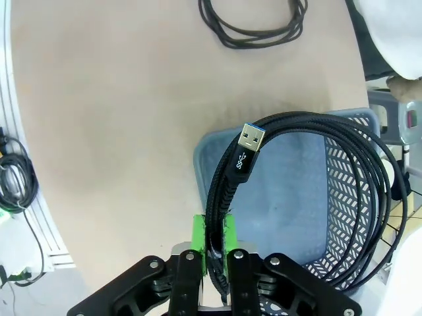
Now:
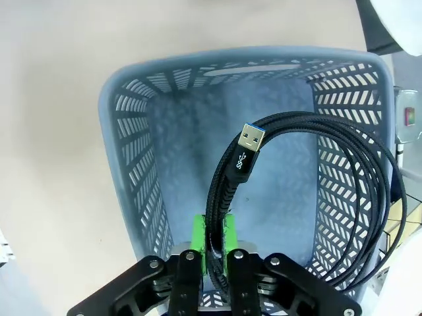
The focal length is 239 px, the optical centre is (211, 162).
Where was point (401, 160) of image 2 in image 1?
[407, 159]
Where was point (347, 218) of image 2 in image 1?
[350, 219]
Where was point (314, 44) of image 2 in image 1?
[324, 84]
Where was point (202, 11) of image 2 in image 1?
[238, 64]
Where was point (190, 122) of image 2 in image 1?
hidden
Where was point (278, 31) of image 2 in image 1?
[296, 77]
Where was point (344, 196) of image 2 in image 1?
[347, 202]
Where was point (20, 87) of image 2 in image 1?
[85, 125]
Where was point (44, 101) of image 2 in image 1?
[111, 138]
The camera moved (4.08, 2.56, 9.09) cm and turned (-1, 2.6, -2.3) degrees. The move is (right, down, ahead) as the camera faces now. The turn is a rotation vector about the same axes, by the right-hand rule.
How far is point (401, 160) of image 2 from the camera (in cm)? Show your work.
In image 1: (407, 159)
Lens distortion: too large to triangulate
Depth by eye ≈ 131.9 cm
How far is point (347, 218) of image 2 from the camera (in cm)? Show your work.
In image 1: (350, 219)
Lens distortion: too large to triangulate
Depth by eye ≈ 23.8 cm
